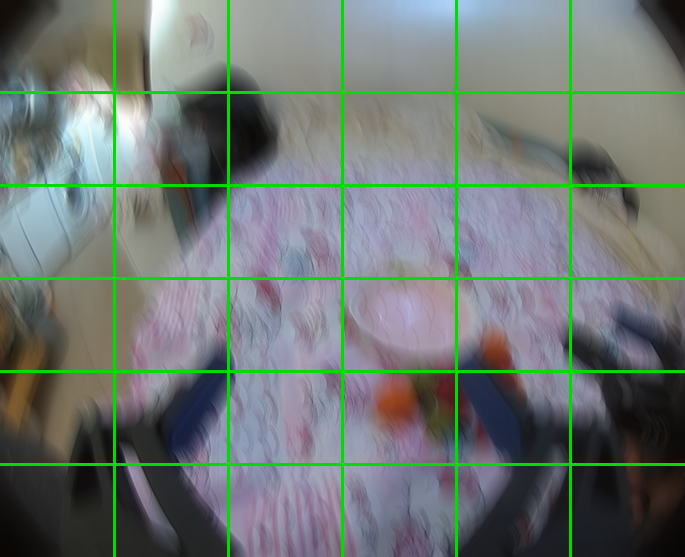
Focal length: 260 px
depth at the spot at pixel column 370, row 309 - 38.7 centimeters
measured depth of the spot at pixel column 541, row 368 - 27.4 centimeters
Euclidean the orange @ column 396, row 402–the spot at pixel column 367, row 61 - 180.9 centimeters
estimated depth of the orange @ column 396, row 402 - 24.1 centimeters
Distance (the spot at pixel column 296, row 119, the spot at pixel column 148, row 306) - 119.5 centimeters
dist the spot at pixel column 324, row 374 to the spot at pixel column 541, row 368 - 29.6 centimeters
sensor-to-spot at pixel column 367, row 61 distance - 126.9 centimeters
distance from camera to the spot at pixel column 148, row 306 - 86.4 centimeters
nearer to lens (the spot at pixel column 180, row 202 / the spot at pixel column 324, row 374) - The spot at pixel column 324, row 374
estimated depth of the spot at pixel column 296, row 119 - 125.9 centimeters
